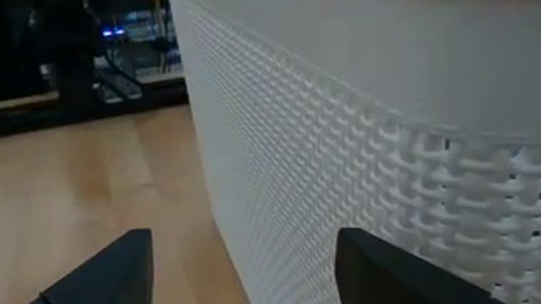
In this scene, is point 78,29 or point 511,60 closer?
point 511,60

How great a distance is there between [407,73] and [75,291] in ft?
0.222

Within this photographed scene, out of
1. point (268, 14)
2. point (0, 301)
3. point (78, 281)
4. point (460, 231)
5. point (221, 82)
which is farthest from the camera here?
point (0, 301)

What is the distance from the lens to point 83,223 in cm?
47.7

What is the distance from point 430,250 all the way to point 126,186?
46.8 centimetres

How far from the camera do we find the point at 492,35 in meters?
0.089

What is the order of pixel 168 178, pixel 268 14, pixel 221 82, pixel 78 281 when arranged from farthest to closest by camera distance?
pixel 168 178 > pixel 221 82 > pixel 268 14 > pixel 78 281

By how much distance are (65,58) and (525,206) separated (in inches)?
26.62

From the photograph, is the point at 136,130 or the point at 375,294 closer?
the point at 375,294

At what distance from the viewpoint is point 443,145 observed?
10.3cm

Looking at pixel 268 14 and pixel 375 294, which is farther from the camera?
pixel 268 14

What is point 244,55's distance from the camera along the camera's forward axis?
0.628 feet

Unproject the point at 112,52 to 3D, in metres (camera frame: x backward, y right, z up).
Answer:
(-0.750, -0.228, 0.143)

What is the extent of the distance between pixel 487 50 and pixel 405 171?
0.029m

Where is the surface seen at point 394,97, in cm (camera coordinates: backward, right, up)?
(-10.6, 2.3, 1.0)

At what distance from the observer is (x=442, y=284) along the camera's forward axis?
82mm

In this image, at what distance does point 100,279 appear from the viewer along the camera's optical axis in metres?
0.076

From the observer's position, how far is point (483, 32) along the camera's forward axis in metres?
0.090

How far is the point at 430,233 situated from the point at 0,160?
2.071 feet

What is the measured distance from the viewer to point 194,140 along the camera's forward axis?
65.7 centimetres

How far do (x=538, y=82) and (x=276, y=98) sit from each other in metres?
0.090

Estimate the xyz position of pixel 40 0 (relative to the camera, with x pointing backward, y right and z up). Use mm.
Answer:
(-512, -230, 152)

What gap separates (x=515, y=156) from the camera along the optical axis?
0.328 ft
